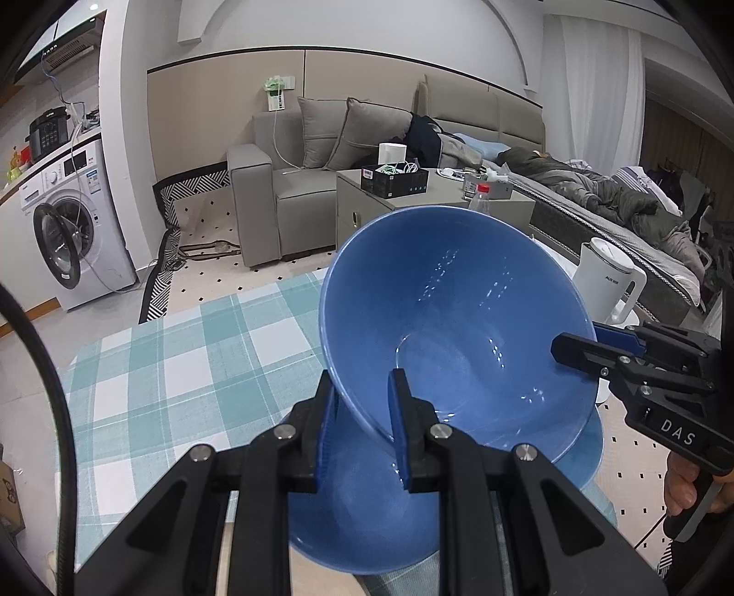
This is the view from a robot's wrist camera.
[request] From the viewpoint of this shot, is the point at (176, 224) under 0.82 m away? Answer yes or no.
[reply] No.
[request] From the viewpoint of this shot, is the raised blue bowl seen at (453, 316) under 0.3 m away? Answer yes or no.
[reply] Yes.
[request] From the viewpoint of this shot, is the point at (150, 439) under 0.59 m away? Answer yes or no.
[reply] Yes.
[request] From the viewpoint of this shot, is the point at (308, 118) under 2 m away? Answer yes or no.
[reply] Yes.
